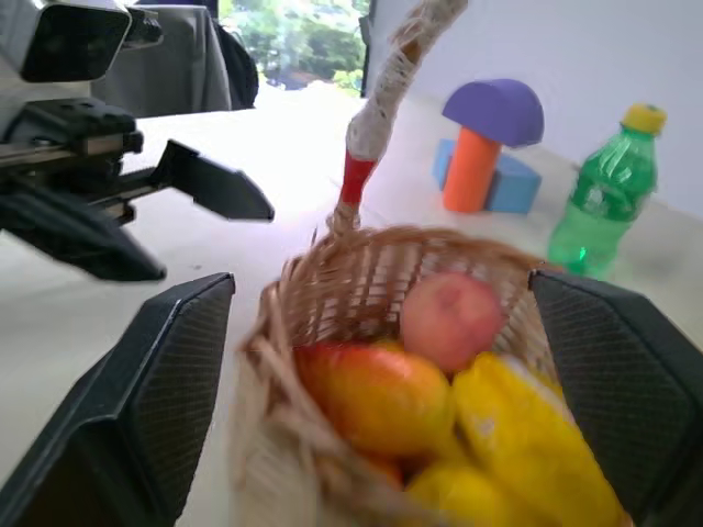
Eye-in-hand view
Q1. distance camera point (491, 372)
Reply in plain English.
A1. Around 22.5 cm.

Q2. Camera-to-point (101, 136) range? Reply in plain English.
A2. I'd say 18.7 cm.

Q3. As seen in the photo, which lies farther from the camera: point (163, 477) or point (77, 122)? Reply in plain English.
A3. Point (77, 122) is further away.

Q4. Between point (491, 372) and point (85, 253), what's the distance? Reply in plain English.
A4. 19.4 cm or so.

